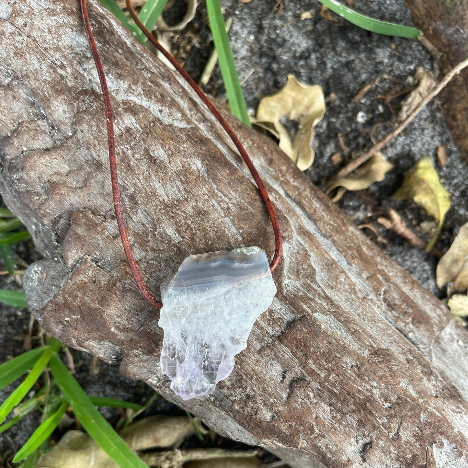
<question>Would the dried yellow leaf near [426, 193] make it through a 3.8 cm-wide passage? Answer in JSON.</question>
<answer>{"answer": true}</answer>
